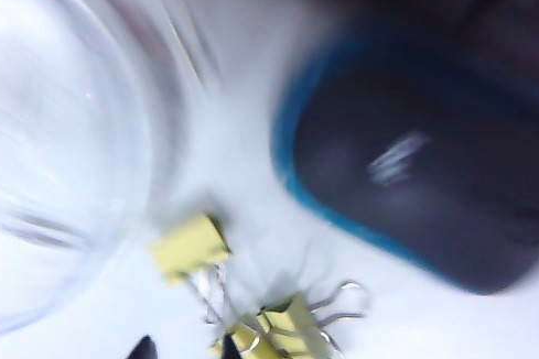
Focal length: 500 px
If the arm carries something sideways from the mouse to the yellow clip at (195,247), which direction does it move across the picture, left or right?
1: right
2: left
2
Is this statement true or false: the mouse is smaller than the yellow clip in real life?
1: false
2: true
1
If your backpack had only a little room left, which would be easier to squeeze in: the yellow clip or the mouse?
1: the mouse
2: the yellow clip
2
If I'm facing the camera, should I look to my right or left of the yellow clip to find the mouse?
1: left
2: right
1
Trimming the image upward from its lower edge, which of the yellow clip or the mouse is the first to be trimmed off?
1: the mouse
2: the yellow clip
2
